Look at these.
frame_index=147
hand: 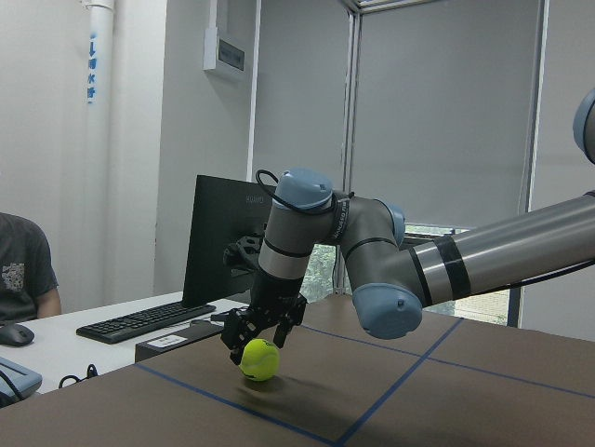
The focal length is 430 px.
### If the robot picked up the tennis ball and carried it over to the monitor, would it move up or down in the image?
Up.

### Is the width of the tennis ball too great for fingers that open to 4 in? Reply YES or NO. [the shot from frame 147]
NO.

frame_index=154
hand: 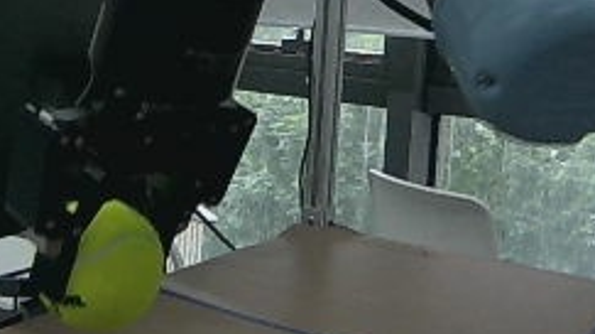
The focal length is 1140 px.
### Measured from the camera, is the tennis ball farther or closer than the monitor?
Closer.

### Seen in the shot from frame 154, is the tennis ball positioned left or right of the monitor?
Right.

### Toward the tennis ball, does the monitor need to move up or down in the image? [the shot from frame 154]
Down.

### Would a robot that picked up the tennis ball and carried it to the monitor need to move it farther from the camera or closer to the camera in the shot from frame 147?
Farther.

